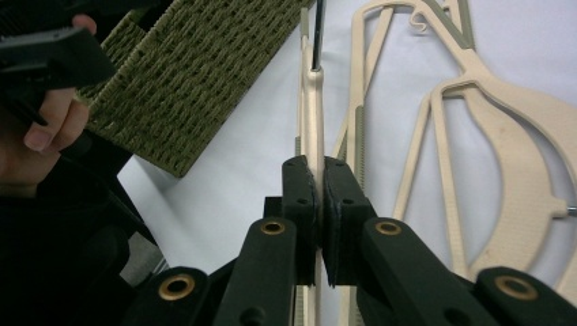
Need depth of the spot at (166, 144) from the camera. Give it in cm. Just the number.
32.2
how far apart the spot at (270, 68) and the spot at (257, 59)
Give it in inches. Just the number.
0.7
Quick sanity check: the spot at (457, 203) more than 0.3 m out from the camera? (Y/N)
N.
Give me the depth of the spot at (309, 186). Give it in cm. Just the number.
9.0
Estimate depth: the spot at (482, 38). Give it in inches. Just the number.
8.0
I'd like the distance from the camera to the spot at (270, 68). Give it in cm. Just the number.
35.4
